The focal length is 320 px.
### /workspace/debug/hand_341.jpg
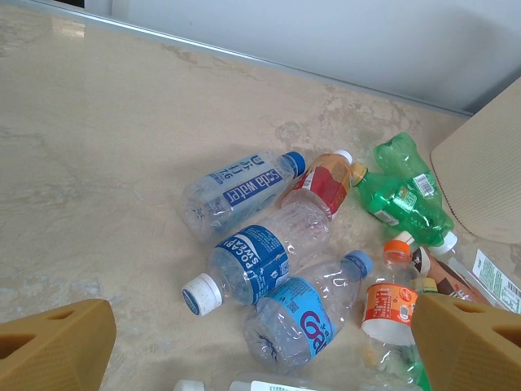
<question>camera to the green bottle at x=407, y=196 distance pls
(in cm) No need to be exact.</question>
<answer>42 cm</answer>
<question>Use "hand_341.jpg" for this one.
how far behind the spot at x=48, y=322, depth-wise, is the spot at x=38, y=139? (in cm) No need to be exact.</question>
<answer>23 cm</answer>
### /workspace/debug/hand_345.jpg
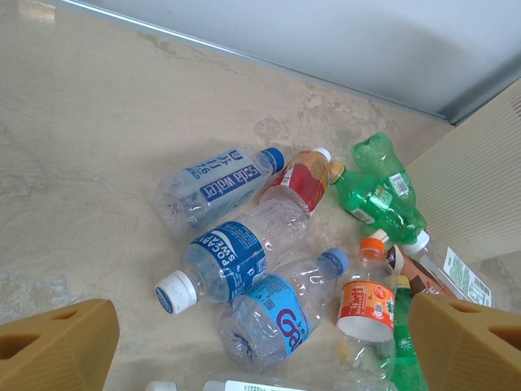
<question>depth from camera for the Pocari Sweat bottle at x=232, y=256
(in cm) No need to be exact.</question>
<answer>26 cm</answer>
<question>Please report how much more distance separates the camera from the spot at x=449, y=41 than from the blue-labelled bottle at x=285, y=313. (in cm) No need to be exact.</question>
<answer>44 cm</answer>
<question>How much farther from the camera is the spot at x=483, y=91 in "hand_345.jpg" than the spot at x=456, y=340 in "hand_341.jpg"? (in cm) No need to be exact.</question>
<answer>78 cm</answer>
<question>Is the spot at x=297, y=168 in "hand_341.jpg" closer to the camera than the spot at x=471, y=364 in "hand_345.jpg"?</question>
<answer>No</answer>
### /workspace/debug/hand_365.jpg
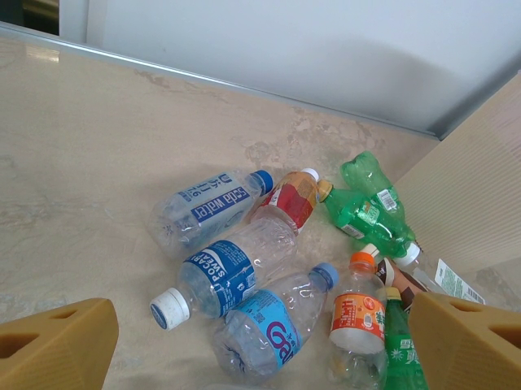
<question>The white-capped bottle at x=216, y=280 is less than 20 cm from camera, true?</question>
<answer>No</answer>
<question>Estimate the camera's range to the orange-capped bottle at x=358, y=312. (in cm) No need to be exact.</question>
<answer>34 cm</answer>
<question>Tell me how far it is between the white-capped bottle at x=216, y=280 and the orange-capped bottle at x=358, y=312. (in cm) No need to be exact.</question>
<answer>17 cm</answer>
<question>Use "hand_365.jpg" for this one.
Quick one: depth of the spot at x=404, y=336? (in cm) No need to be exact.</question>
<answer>35 cm</answer>
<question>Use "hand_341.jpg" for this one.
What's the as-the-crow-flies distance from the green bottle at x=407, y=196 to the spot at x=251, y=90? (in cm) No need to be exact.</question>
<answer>27 cm</answer>
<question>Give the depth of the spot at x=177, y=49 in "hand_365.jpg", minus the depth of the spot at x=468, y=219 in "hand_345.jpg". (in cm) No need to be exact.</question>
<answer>11 cm</answer>
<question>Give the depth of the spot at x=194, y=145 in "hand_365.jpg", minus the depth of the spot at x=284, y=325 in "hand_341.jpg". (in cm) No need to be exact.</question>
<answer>17 cm</answer>
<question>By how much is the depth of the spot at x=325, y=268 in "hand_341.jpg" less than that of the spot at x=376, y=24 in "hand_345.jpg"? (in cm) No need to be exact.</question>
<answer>31 cm</answer>
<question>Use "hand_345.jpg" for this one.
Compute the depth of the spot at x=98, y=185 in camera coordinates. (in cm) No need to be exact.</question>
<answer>31 cm</answer>
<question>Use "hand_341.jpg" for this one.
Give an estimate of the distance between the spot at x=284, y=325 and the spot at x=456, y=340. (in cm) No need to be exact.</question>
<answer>21 cm</answer>
